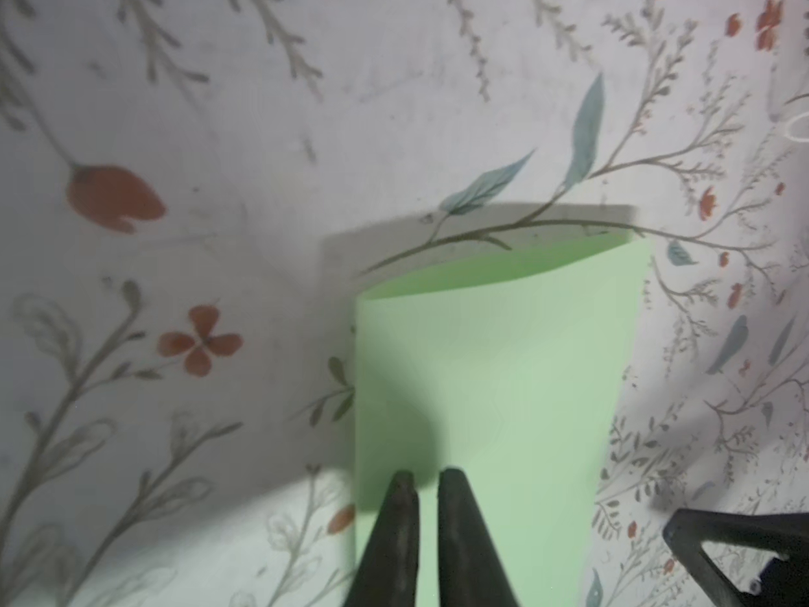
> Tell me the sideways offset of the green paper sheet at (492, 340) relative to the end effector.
1.6 cm to the right.
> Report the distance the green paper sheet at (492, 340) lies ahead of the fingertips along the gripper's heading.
2.6 cm.
